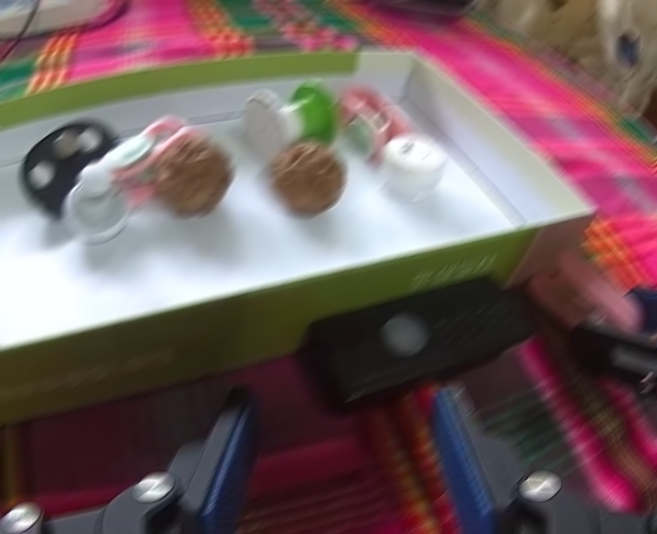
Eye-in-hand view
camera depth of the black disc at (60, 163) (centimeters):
15.8
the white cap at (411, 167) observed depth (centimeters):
18.8
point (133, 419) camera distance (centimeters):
12.2
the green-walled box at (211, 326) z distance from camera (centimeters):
11.5
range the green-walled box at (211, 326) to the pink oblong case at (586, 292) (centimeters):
12.8
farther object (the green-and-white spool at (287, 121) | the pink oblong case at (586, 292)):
green-and-white spool
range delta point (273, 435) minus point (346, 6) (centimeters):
-28.8
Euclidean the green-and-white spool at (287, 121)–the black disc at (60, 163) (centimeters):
9.6
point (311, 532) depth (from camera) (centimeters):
10.7
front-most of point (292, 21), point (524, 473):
point (524, 473)
